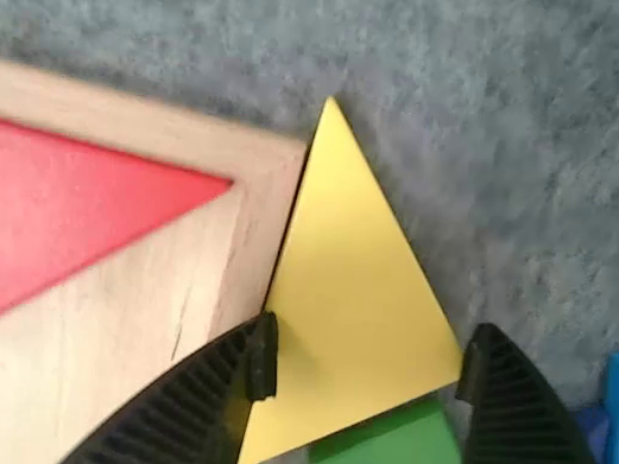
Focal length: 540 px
What's the range from the camera to point (98,55)?
Answer:
Roughly 10.7cm.
Along the viewing direction, how far away is the yellow triangle at (351,283)?
Answer:
Roughly 12.0cm.
Taking depth into account, what's the distance between point (98,55) and the yellow triangle at (351,283)?
Answer:
Roughly 7.0cm.
For this image, determine the depth of point (428,170).
Answer:
Roughly 11.8cm.
is point (597,268) more distant from the lens than point (83,107)
True or false?
Answer:
True.
depth from camera for point (524,430)
Answer:
Roughly 9.0cm.
Distance from camera to point (522,374): does it exceed 20cm? True or false?
Answer:
False.
